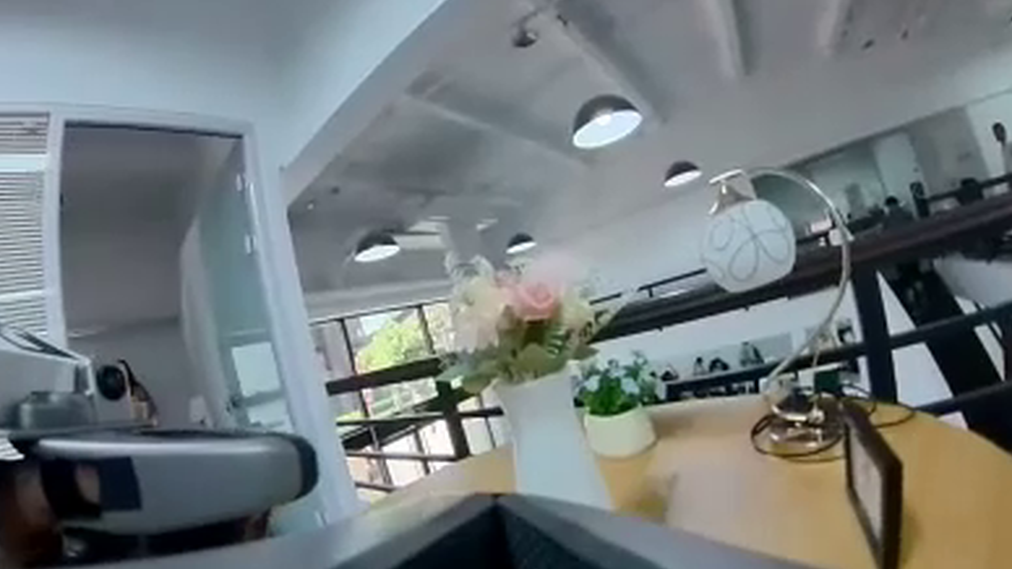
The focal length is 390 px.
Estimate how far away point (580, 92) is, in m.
4.135
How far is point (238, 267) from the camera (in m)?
1.755
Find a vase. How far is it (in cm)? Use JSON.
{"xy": [551, 442], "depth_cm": 30.6}
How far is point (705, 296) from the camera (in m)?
0.797
